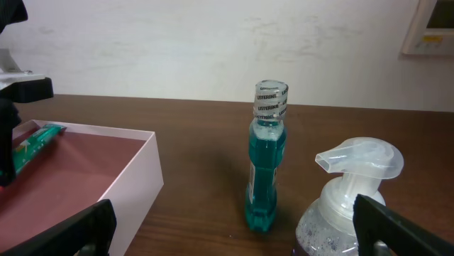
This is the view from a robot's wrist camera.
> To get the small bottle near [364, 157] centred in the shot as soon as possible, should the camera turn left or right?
Right
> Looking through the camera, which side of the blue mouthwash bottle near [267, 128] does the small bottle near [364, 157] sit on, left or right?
Right
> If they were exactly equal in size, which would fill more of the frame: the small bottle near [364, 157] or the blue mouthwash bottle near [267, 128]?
The small bottle
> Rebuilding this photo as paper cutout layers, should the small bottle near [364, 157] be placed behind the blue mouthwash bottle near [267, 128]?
No
